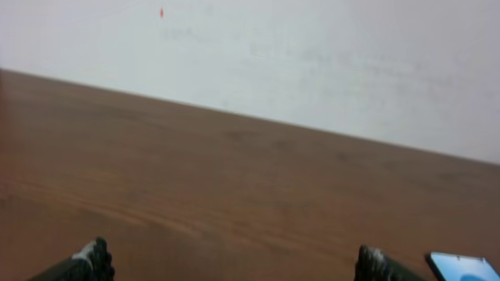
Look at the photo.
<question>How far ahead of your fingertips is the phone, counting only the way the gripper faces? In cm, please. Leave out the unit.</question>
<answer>16.2</answer>
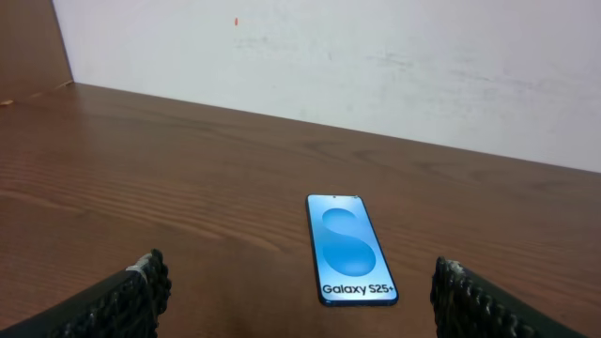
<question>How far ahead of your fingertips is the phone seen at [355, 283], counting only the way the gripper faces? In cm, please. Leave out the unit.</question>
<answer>14.1</answer>
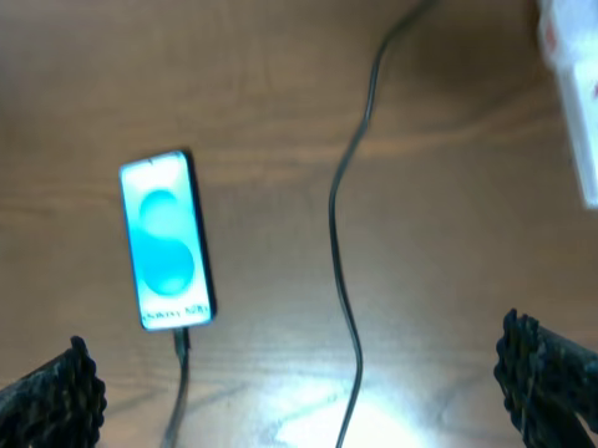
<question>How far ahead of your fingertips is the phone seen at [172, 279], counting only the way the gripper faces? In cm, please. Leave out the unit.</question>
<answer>24.1</answer>
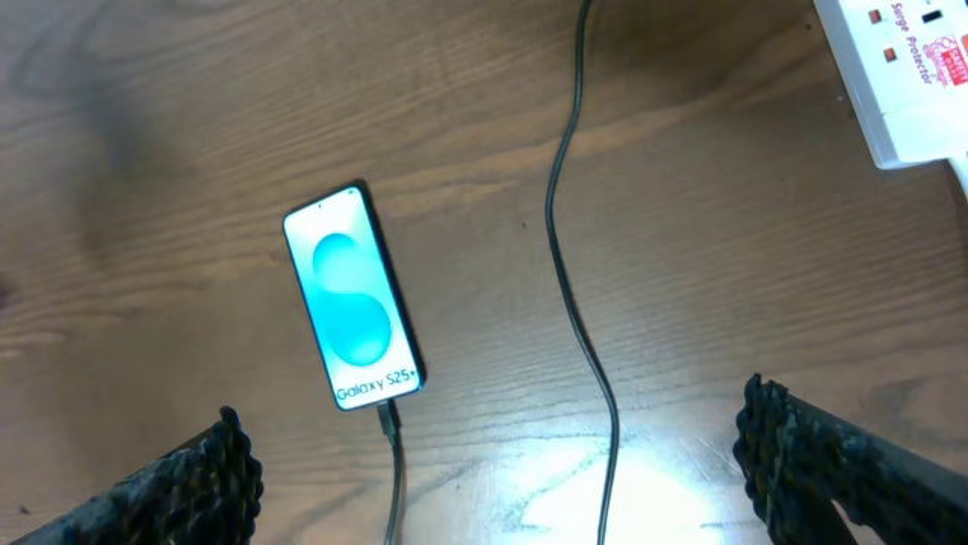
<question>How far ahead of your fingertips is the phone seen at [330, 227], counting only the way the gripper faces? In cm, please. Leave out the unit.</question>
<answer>27.5</answer>
